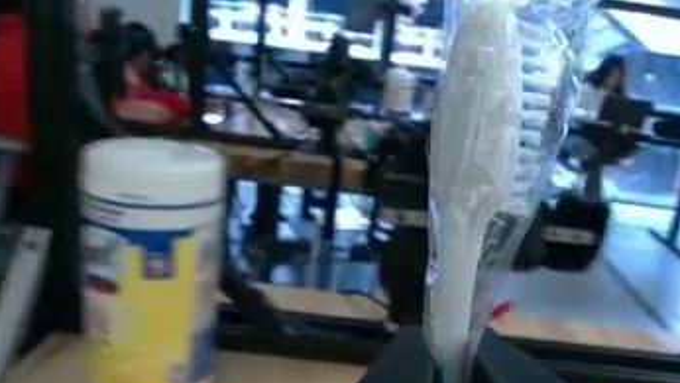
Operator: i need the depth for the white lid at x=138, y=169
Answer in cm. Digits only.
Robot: 48
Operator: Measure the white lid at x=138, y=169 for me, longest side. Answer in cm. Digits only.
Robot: 11
